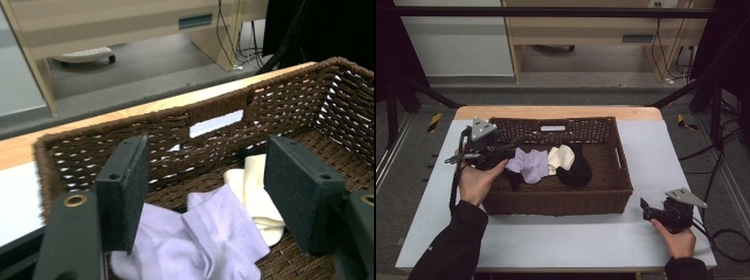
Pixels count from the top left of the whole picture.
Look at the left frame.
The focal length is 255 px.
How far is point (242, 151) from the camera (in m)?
0.348
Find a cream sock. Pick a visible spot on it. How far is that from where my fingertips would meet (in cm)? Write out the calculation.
Where the fingertips would meet: pixel (201, 157), depth ≈ 11.4 cm
Cream sock: pixel (256, 192), depth ≈ 29.3 cm
Ahead = object depth − fingertip depth = 29.3 − 11.4 = 17.9 cm
Right of the fingertips ≈ 7.9 cm
Down from the fingertips ≈ 5.4 cm
Straight-line distance = √(ahead² + right² + down²) = √(17.9² + 7.9² + 5.4²) = 20.3 cm
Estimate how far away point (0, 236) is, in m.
0.287
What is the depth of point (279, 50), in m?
1.471
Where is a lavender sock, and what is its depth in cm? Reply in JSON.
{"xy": [207, 232], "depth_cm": 23.8}
